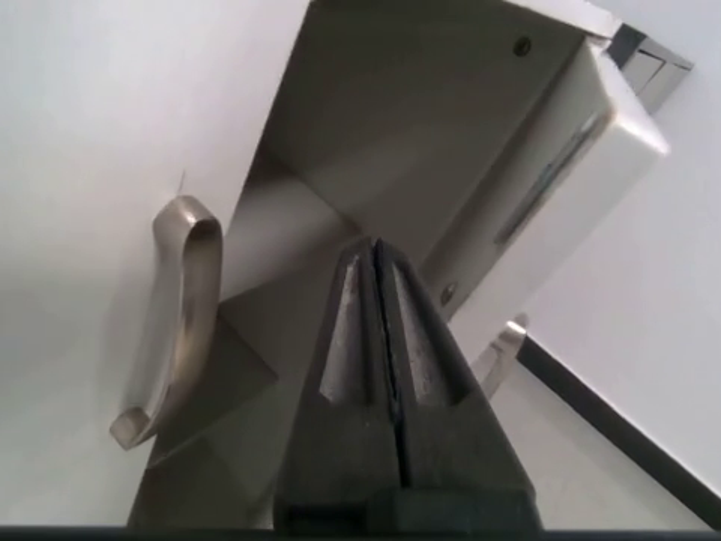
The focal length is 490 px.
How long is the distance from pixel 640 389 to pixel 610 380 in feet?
0.19

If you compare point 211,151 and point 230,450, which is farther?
point 230,450

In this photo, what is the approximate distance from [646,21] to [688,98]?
14.9cm

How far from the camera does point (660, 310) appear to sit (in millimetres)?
1002

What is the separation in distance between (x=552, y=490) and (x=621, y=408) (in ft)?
0.82

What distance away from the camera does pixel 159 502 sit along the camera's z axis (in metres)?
0.43

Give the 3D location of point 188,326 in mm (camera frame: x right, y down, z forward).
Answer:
(-43, 14, 121)

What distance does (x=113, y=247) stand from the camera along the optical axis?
0.334 feet

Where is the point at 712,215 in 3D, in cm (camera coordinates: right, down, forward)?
(62.3, -9.7, 90.3)

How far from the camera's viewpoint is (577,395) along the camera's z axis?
1.16 meters

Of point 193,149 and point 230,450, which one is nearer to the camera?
point 193,149

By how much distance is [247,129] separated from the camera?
10.9 centimetres

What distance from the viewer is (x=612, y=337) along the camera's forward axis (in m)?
1.07

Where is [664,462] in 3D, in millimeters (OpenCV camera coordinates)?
(652, 412, 1081)

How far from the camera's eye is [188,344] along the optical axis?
12.6 centimetres

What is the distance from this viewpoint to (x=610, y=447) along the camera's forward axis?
114.1 cm

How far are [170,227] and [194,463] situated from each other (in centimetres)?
43.4

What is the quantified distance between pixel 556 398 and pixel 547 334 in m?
0.16

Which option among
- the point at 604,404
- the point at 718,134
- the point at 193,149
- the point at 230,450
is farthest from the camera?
the point at 604,404

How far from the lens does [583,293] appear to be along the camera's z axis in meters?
1.08

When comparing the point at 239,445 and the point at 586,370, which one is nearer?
the point at 239,445

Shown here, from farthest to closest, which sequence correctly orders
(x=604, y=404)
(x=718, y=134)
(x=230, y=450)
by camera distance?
(x=604, y=404) > (x=718, y=134) > (x=230, y=450)

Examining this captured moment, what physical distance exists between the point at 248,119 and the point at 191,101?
0.02 meters
